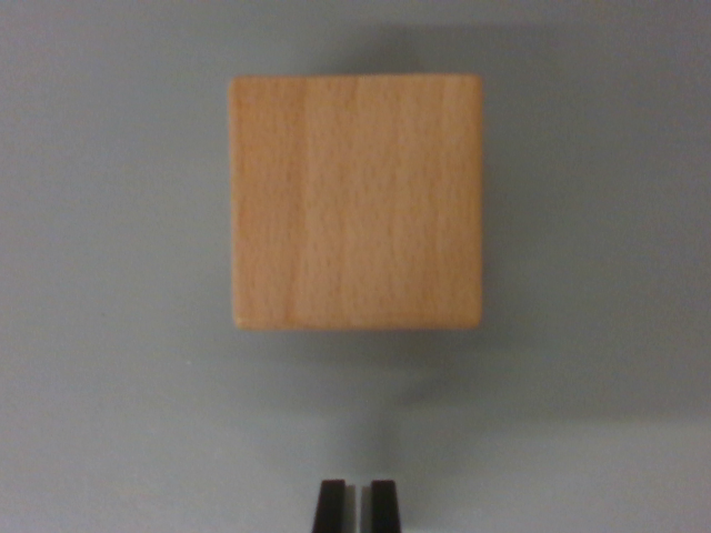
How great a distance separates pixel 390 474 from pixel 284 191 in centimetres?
8.0

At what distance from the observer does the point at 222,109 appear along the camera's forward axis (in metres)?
0.160

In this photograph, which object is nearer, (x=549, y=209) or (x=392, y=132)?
(x=392, y=132)

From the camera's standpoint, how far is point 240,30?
0.160 metres

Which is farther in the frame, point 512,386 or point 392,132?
point 512,386

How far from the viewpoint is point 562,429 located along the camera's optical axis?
163 mm

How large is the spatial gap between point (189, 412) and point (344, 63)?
3.57 inches

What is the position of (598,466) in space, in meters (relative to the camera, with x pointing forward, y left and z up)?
(0.163, -0.057, -0.046)

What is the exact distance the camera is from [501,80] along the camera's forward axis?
16.0cm

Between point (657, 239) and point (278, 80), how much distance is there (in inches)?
3.86

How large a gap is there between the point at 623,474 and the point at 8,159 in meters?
0.164

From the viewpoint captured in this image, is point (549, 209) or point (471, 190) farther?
point (549, 209)

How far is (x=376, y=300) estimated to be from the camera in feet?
0.388

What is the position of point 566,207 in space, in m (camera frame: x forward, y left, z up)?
(0.161, -0.049, 0.016)

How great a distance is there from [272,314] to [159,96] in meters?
0.072

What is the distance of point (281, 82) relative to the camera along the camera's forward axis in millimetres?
117

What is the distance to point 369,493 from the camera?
0.472 ft

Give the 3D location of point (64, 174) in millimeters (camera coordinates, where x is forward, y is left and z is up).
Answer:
(161, 69, 23)

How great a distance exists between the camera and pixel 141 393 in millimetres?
163

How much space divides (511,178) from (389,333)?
1.84 inches

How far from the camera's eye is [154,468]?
0.537ft
